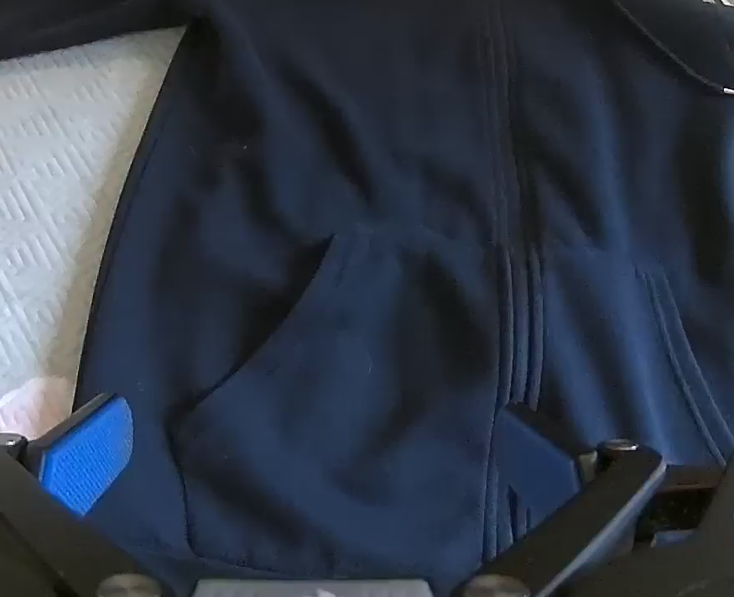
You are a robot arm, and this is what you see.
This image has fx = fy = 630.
(1) I'd like the distance from the camera to point (559,248).
Solution: about 16.4 inches
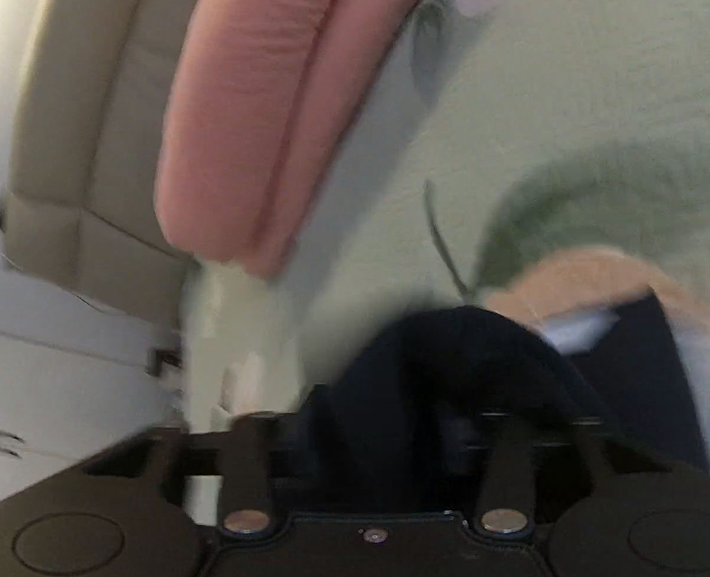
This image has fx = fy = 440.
(2) I'd like the distance from the camera to point (114,150).
Solution: about 30.1 inches
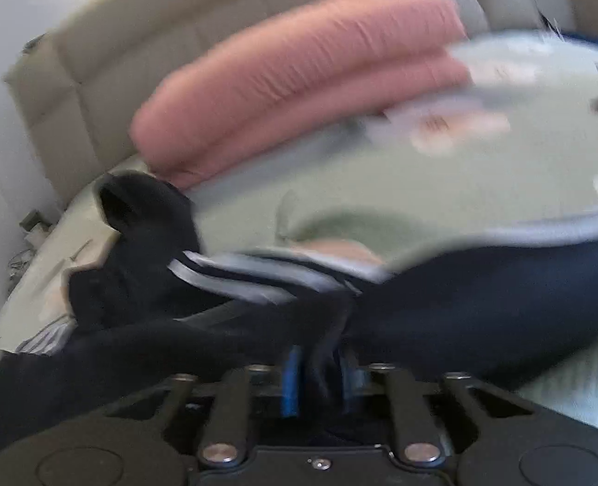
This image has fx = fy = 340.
(3) I'd like the distance from the camera to point (171,109).
Solution: about 18.1 inches
